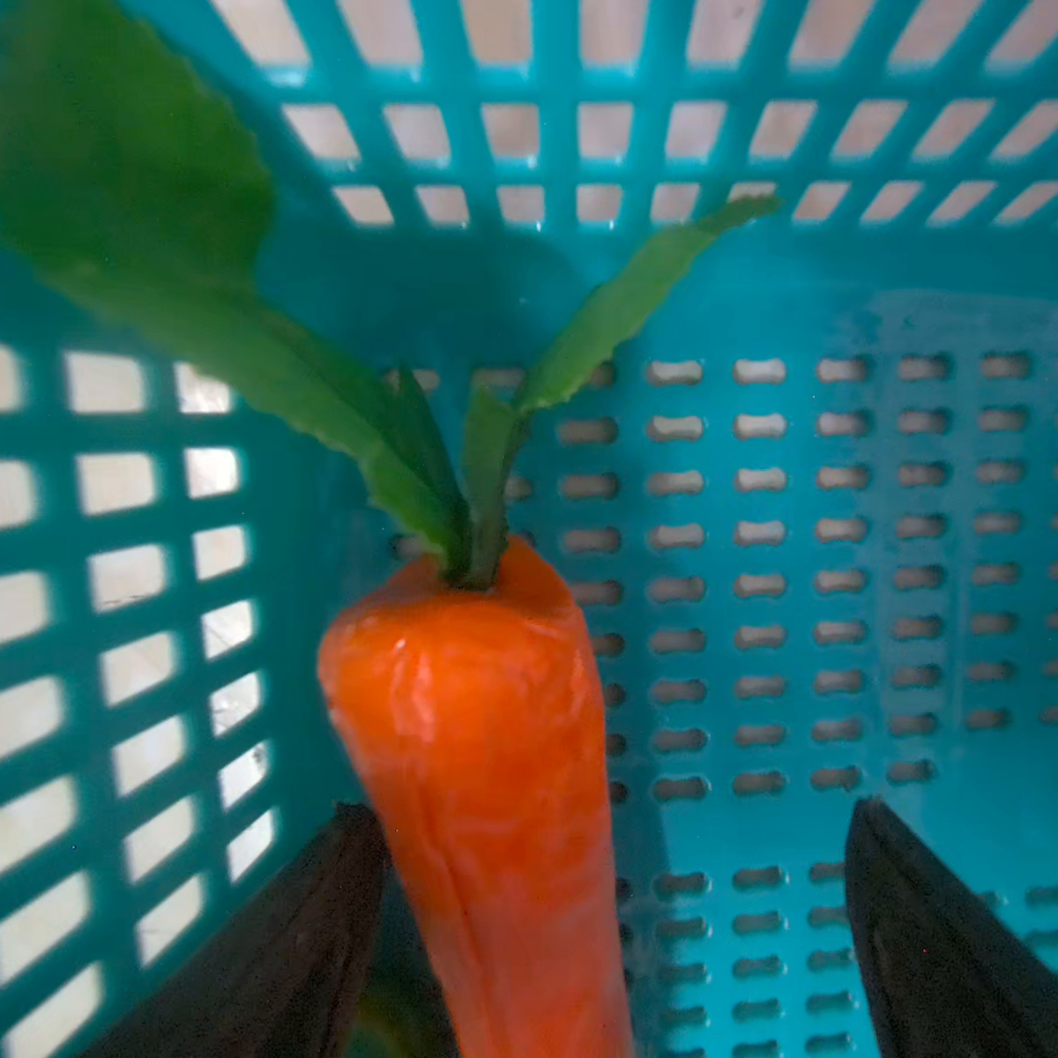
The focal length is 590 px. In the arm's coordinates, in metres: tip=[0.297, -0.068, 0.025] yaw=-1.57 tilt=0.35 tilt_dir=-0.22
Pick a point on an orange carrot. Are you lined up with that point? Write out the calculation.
Orange carrot: at (483, 778)
Where the gripper would land: (600, 845)
Error right in the image ≈ -0.016 m
Error up in the image ≈ 0.023 m
Image right, in the arm's axes = (cos(yaw), sin(yaw)) = (cos(-1.57), sin(-1.57)) = (0.001, -1.000)
Image up, in the arm's axes = (-sin(yaw), cos(yaw)) = (1.000, 0.001)
Move = error right × image right + error up × image up = -0.016 × (0.001, -1.000) + 0.023 × (1.000, 0.001) = (0.023, 0.016) m
New position = tip + move = (0.297, -0.068) + (0.023, 0.016) = (0.320, -0.052) m
Distance to move = √(0.023² + 0.016²) = 0.028 m
Lined up (within 0.02 m)? 0.028 ≥ 0.02, so no
